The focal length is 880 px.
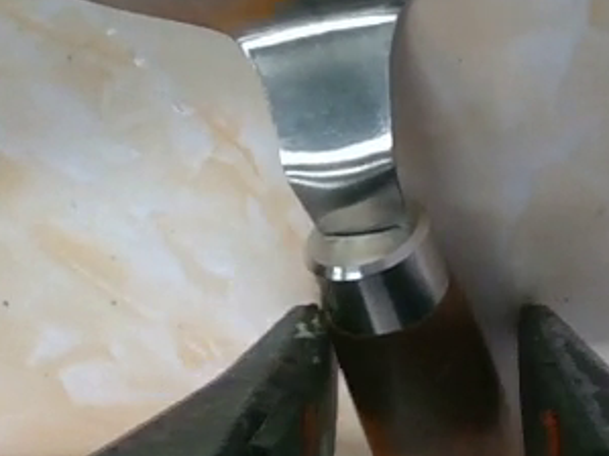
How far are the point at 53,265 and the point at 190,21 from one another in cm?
6.2

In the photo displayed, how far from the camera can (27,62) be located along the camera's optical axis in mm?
139

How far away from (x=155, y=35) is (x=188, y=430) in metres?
0.06

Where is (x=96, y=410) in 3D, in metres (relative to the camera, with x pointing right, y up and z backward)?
(-0.042, -0.037, -0.191)

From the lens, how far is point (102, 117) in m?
0.14

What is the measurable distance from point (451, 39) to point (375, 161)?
20mm

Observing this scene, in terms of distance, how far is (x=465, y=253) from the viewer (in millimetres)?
141

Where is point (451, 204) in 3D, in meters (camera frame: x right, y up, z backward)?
(0.023, 0.004, -0.136)

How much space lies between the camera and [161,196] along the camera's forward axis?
5.88 inches

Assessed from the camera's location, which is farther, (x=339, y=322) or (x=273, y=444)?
(x=339, y=322)

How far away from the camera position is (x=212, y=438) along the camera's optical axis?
0.09m

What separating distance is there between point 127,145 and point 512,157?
0.06 metres

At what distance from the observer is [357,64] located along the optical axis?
0.12 metres

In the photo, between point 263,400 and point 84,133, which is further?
point 84,133

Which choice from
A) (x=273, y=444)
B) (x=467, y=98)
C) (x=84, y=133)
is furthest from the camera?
(x=84, y=133)

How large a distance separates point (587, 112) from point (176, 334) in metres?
0.09

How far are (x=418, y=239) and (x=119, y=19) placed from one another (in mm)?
53

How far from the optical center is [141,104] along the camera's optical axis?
13.9 centimetres

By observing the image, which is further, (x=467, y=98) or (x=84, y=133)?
(x=84, y=133)

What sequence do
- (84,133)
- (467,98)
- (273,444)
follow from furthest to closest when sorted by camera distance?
(84,133) > (467,98) > (273,444)

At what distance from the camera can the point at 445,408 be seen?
0.14 metres

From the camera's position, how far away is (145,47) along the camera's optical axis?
5.18 inches

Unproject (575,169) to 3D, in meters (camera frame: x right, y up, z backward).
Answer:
(0.040, 0.009, -0.126)
